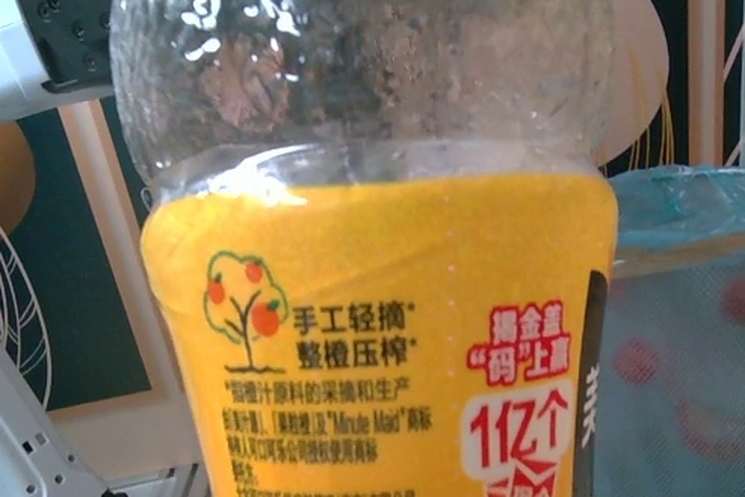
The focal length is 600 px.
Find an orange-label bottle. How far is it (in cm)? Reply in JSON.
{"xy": [387, 342], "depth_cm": 5.5}
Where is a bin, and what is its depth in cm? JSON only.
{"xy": [733, 265], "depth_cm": 34.0}
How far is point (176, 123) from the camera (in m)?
0.07
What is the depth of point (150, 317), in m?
0.70
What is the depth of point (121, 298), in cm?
68.4
